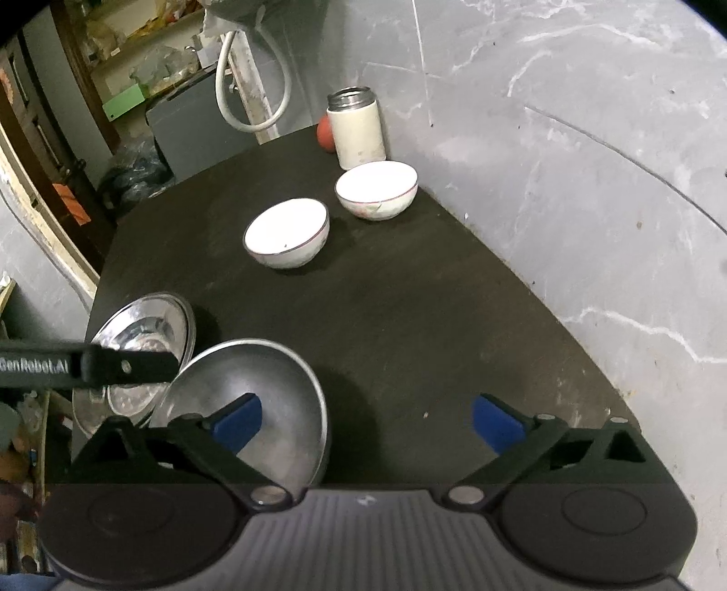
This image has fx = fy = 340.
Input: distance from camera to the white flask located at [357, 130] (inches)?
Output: 15.1in
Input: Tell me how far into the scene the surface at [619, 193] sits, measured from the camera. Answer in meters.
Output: 0.141m
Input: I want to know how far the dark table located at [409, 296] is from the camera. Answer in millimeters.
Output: 283mm
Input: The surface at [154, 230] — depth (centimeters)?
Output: 46.5cm
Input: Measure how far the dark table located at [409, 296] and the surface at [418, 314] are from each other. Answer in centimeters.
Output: 2.1cm
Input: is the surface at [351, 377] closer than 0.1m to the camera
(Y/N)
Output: N
